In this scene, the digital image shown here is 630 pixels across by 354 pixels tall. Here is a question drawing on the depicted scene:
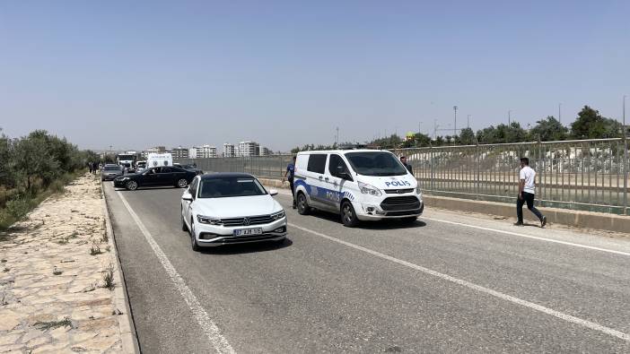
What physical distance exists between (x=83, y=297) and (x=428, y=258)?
5081 millimetres

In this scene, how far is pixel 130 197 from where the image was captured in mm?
23953

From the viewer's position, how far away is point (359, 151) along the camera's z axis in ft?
41.5

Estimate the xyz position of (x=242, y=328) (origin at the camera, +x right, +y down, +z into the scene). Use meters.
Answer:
(-0.74, 1.56, 4.93)

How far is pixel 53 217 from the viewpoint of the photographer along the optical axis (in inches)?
595

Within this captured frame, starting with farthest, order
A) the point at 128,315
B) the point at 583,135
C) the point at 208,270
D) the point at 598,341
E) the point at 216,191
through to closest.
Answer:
the point at 583,135, the point at 216,191, the point at 208,270, the point at 128,315, the point at 598,341

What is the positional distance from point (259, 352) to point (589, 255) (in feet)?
20.0

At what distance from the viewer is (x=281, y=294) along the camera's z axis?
6.05 meters

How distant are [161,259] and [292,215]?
6079 mm

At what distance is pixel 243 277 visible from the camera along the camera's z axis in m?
7.02

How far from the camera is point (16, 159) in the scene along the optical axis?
2689 cm

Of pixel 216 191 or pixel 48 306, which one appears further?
pixel 216 191

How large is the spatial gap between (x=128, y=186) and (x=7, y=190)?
20.8 ft

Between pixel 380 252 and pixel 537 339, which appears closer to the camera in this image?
pixel 537 339

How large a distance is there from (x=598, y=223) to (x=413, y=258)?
529 cm

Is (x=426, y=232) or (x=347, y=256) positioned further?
(x=426, y=232)

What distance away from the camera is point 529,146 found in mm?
12422

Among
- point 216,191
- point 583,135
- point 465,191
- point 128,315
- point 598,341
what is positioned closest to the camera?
point 598,341

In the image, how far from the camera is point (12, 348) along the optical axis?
14.4ft

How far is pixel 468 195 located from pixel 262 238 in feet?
27.0

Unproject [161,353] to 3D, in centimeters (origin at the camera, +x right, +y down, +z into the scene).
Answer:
(-140, 161, 438)

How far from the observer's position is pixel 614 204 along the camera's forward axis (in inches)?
409

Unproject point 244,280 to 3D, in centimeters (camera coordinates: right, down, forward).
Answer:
(-101, 148, 686)
